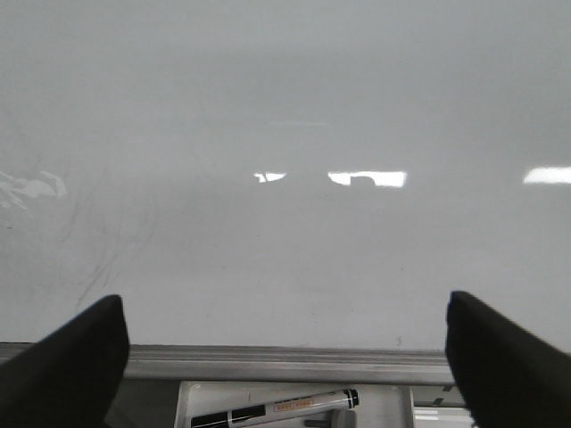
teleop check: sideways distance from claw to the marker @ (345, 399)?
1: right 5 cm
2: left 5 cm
1
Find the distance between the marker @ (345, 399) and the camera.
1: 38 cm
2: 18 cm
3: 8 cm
1
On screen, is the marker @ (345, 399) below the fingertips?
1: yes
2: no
1
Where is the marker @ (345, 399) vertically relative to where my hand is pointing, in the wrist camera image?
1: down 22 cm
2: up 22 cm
1
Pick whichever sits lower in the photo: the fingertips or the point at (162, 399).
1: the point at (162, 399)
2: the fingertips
1
